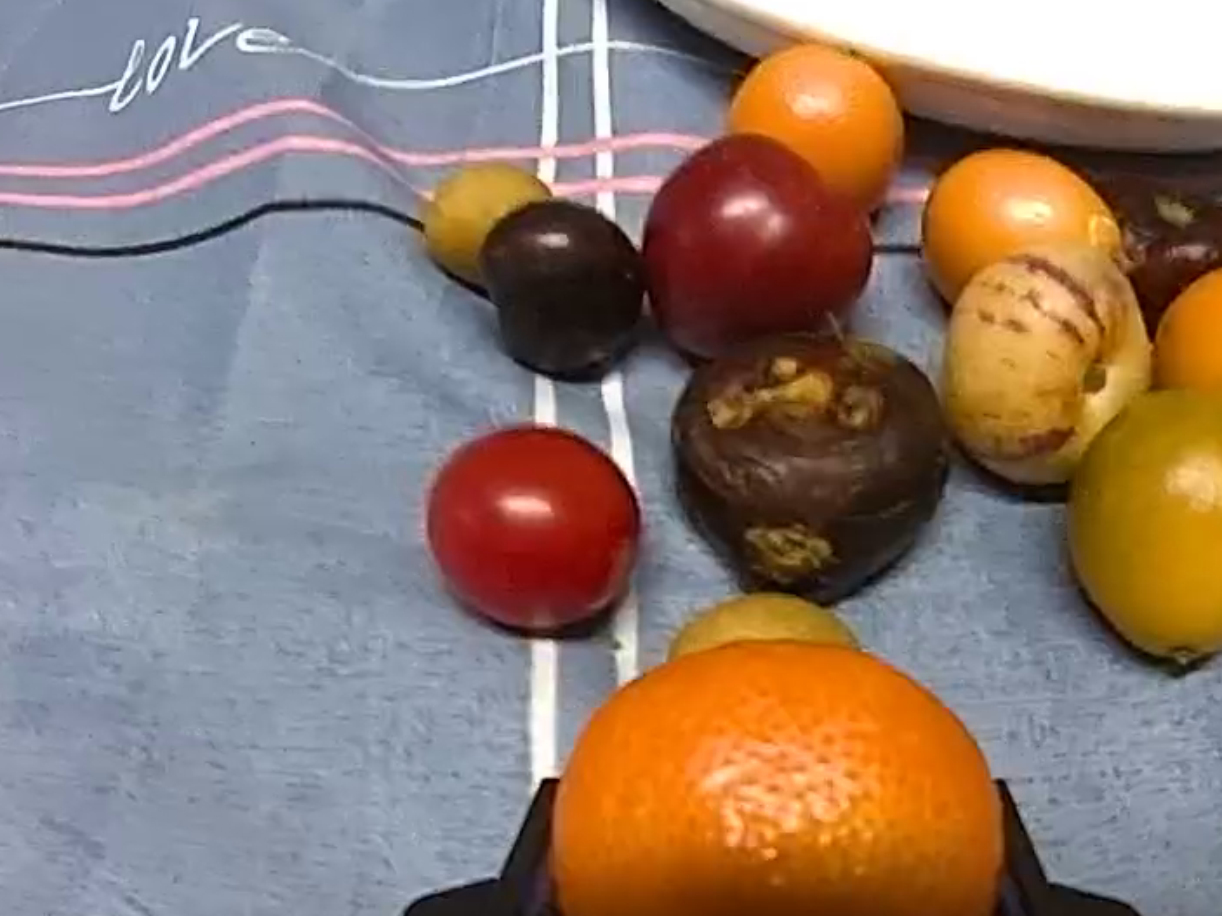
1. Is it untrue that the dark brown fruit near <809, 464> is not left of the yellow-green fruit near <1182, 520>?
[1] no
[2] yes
[2] yes
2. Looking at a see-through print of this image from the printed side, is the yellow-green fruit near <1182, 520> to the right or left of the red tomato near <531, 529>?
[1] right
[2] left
[1] right
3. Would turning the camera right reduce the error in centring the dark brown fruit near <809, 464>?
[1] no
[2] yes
[2] yes
